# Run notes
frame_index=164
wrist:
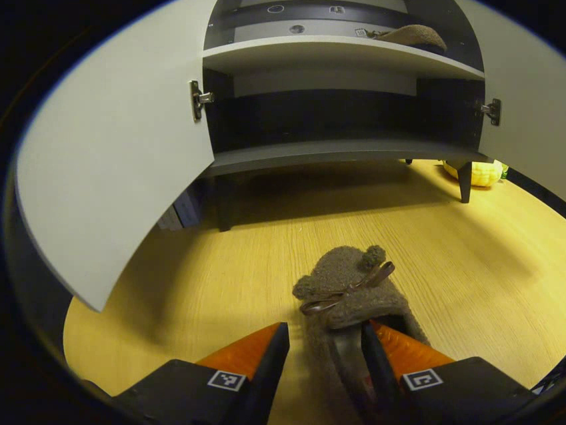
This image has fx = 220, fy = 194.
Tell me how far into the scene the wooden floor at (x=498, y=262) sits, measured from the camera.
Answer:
177 mm
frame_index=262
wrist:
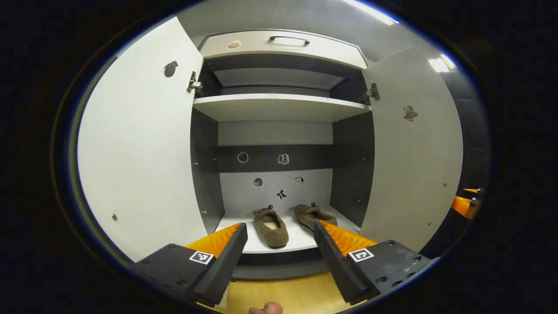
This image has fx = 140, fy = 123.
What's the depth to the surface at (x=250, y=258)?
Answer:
426 mm
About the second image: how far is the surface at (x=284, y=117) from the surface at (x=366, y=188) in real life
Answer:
393 mm
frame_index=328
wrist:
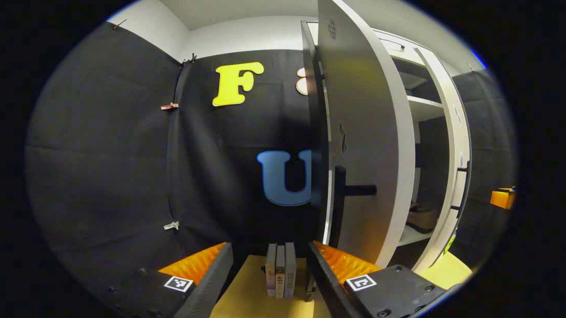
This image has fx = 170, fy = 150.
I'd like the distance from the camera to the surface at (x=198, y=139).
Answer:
768 mm
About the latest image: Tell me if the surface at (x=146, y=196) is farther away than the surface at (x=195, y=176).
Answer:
no
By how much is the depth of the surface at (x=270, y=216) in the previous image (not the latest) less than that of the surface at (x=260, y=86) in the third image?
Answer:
391 mm
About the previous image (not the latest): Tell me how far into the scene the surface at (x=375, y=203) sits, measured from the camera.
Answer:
300 mm
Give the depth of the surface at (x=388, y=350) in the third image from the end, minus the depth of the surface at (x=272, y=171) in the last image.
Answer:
-744 mm
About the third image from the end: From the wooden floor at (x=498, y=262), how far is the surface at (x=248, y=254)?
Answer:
374 mm
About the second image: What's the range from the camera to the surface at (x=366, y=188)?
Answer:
360 mm
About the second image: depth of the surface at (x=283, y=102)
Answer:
324 mm
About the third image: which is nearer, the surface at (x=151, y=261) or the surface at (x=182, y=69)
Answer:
the surface at (x=151, y=261)
